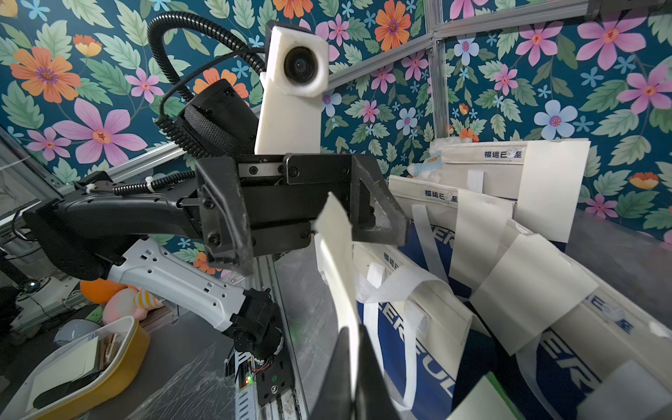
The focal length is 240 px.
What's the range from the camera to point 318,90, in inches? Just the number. 6.0
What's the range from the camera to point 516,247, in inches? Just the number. 10.1
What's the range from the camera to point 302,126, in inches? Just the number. 6.9
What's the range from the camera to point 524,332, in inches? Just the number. 10.2
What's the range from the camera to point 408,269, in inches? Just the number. 9.3
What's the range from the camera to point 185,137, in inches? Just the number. 8.0
